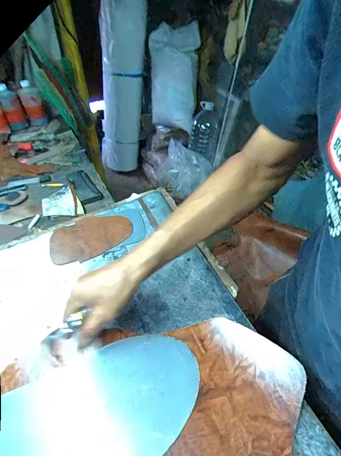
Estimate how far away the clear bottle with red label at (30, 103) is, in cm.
100.6
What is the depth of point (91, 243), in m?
0.55
